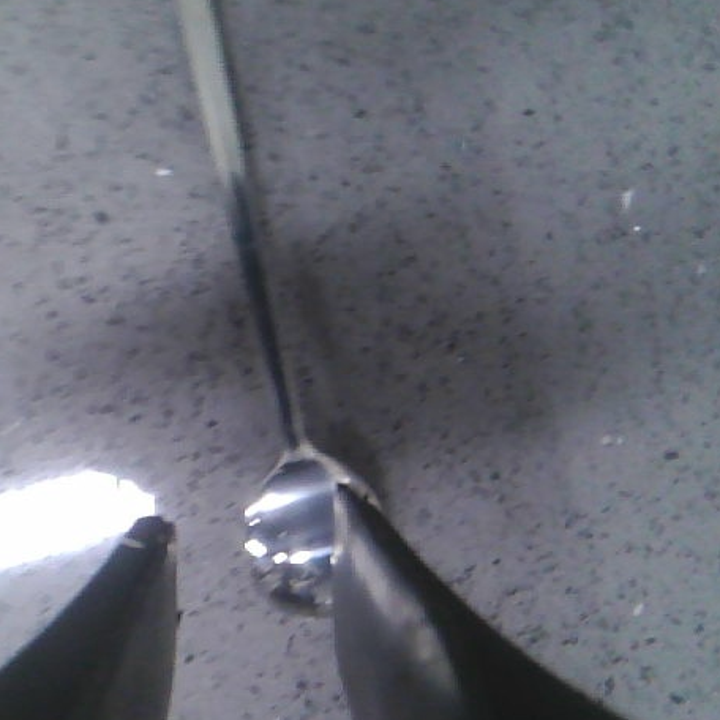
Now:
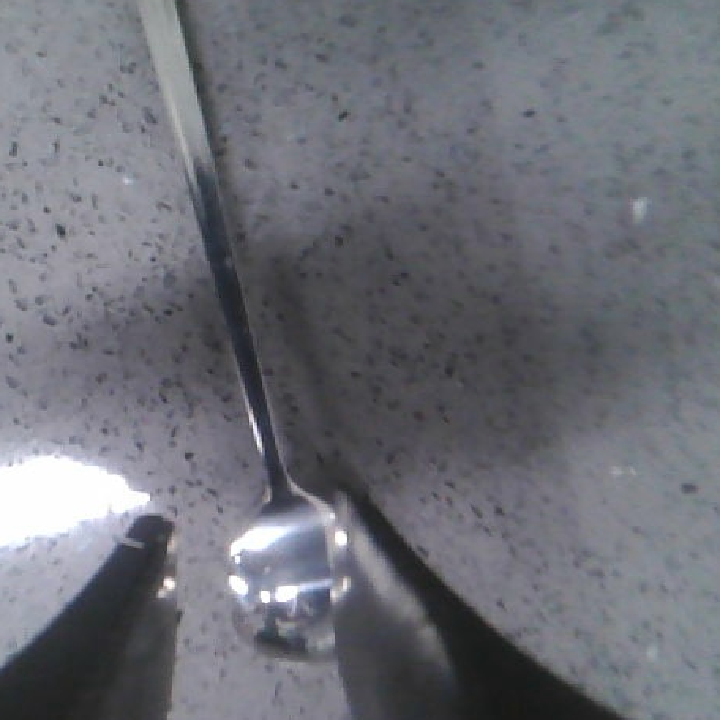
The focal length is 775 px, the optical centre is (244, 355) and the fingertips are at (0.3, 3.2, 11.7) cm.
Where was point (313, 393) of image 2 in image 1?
[326, 367]
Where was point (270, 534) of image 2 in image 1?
[285, 497]
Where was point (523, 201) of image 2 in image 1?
[522, 192]
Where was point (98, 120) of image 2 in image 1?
[138, 117]
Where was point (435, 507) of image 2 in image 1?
[436, 472]
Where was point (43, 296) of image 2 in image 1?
[83, 277]
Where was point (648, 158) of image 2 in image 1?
[636, 154]
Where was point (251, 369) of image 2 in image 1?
[270, 343]
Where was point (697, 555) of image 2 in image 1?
[679, 517]
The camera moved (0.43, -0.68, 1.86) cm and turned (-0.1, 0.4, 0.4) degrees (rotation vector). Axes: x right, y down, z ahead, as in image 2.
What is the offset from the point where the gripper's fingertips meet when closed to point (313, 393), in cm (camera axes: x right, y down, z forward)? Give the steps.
Match in image 1: (326, 367)
Lens distortion: small
Without the rotation = (326, 367) rotated by (0.1, -0.4, -0.4) degrees = (321, 365)
Parallax in y = 365 - 393 = -28 px
Pixels from centre = 365 - 355 = 10 px
Depth = (focal length × move down - pixels from centre × move ahead) / parallax = (775 × (-0.68) - 10 × 1.86) / (-28) = (-527 - 18.6) / (-28) = -545.6 / (-28) = 19.5 cm
Right of the camera = (x - centre x) × depth / focal length = (313 - 244) × 19.5 / 775 = 1.7 cm
Down from the camera = (y - centre y) × depth / focal length = (393 - 355) × 19.5 / 775 = 1.0 cm
Offset = (right, down, depth) - fingertips = (1.7, 1.0, 19.5) - (0.3, 3.2, 11.7) = (1.4, -2.2, 7.8) cm
Between the fingers? no
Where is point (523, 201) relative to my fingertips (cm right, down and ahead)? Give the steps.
Match in image 1: (522, 192)
Lens distortion: small
Without the rotation = (522, 192) rotated by (0.1, -0.4, -0.4) degrees = (515, 189)
Parallax in y = 189 - 201 = -12 px
Pixels from centre = 189 - 355 = -166 px
Depth = (focal length × move down - pixels from centre × move ahead) / parallax = (775 × (-0.68) - (-166) × 1.86) / (-12) = (-527 - (-308.76)) / (-12) = -218.24 / (-12) = 18.2 cm
Right of the camera = (x - centre x) × depth / focal length = (523 - 244) × 18.2 / 775 = 6.6 cm
Down from the camera = (y - centre y) × depth / focal length = (201 - 355) × 18.2 / 775 = -3.6 cm
Offset = (right, down, depth) - fingertips = (6.6, -3.6, 18.2) - (0.3, 3.2, 11.7) = (6.3, -6.8, 6.5) cm
Between the fingers? no
